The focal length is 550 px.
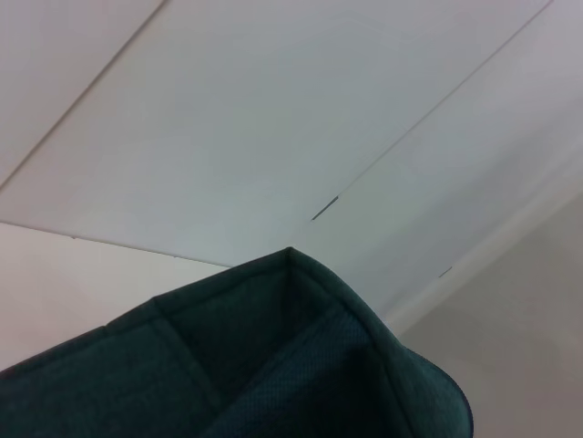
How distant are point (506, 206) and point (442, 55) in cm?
72.3

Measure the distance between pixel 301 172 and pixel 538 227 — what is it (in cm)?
123.0

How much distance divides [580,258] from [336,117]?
127.4cm

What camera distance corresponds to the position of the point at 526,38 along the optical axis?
631 millimetres

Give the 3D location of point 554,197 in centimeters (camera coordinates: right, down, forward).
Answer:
(67.3, -6.1, 140.3)

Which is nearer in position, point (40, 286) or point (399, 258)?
point (40, 286)

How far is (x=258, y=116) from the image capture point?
18.43 inches

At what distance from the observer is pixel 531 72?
2.335 ft

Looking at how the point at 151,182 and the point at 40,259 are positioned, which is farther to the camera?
the point at 151,182

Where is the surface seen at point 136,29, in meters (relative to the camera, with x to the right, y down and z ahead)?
(-0.090, -0.116, 0.338)

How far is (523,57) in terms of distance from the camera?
66.4 cm

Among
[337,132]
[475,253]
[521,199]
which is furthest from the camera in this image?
[475,253]

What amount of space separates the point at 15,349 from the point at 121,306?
11.8cm

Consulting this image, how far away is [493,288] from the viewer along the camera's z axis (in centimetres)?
161.1

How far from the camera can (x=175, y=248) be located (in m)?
0.566

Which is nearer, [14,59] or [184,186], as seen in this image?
[14,59]

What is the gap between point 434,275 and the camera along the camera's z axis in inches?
52.18

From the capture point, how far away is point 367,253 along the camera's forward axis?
3.022 feet

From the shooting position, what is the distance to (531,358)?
60.53 inches

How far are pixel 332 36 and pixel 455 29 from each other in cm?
15.9

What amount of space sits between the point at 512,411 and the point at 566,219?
55.3cm

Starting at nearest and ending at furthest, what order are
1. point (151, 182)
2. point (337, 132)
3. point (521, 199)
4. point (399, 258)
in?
point (151, 182)
point (337, 132)
point (399, 258)
point (521, 199)

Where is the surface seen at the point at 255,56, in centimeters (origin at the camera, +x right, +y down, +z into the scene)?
(-2.2, -12.2, 41.1)
